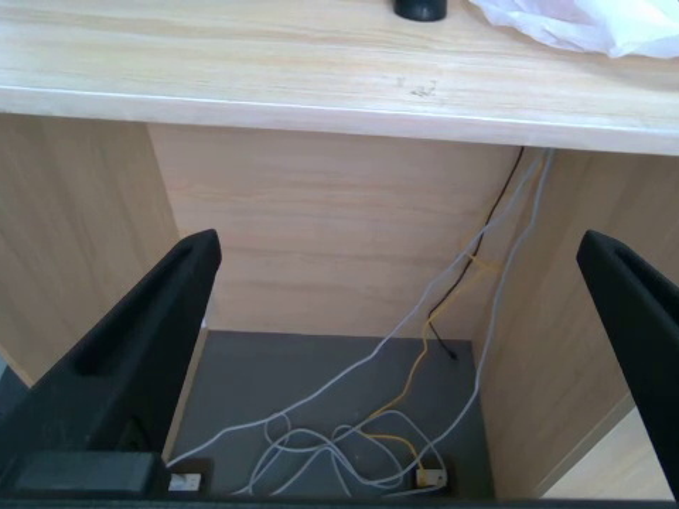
Where along the depth axis is point (511,113), counting from the camera?
31.4 cm.
Point (637,318) and point (276,92): which one is nearer to the camera?
Point (637,318).
How far into the scene is point (674,406), counting from the camera?
9.0 cm.
What's the as-the-crow-flies distance from point (511,113) to point (624,450)?
63.8 cm.
So how far is point (276,92) from point (637,318)?
27.7 cm.
Need depth of point (444,487) from the camera.
106.3 cm.
closer one? point (624,450) / point (248,263)
Point (624,450).
